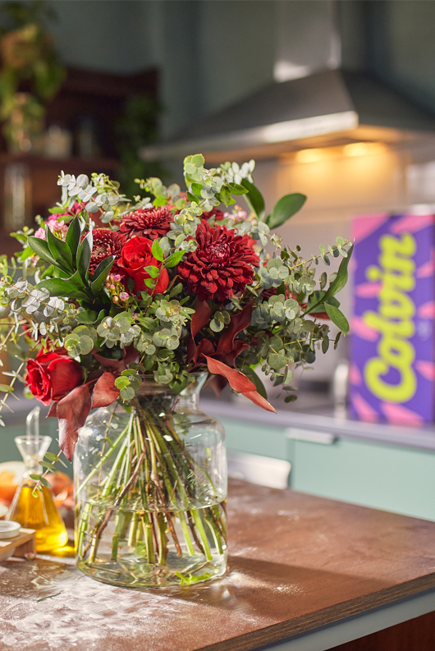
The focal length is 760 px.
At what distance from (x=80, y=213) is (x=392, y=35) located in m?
2.33

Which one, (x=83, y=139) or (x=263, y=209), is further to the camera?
(x=83, y=139)

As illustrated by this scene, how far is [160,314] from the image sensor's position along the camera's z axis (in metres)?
0.91

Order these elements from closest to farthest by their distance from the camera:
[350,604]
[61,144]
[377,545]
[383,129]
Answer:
1. [350,604]
2. [377,545]
3. [383,129]
4. [61,144]

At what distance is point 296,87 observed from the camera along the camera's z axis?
2766mm

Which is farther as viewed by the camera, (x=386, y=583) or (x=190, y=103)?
(x=190, y=103)

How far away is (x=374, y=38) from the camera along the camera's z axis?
3.04m

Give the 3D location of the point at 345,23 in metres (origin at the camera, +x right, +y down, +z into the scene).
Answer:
(0.48, -1.13, 2.85)

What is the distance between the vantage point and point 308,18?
2879mm

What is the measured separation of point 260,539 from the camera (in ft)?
3.89

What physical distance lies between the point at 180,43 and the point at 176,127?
0.41 metres

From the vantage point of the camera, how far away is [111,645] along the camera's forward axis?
2.63ft

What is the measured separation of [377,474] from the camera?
239cm

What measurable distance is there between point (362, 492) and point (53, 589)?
5.31ft

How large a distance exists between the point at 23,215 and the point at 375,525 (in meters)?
2.56

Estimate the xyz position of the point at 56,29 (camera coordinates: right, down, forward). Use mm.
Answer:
(-754, -1384, 3568)

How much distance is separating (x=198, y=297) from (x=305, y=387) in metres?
2.28

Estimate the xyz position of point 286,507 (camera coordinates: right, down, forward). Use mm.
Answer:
(123, 326, 1366)

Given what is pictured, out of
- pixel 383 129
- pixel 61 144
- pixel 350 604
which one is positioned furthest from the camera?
pixel 61 144

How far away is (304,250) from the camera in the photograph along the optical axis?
122 inches

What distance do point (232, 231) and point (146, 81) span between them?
2980mm

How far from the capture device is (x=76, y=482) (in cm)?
106

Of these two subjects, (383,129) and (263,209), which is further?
(383,129)
